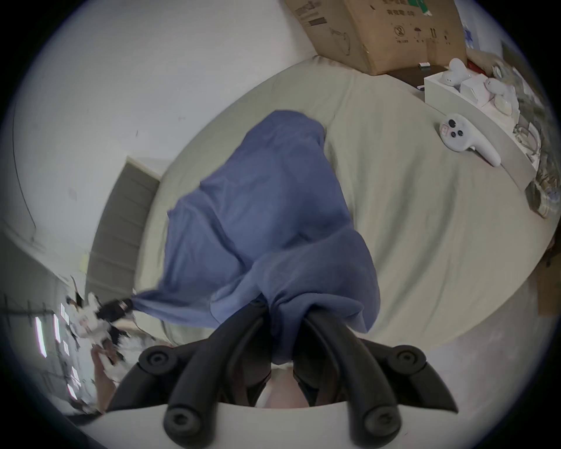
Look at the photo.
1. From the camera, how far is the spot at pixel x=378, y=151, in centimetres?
23.2
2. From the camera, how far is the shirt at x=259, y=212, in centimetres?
31.2
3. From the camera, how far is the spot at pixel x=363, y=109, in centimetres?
27.9
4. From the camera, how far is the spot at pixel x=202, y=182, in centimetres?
47.0
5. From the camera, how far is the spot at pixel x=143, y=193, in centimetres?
98.8
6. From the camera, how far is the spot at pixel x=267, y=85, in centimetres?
65.4
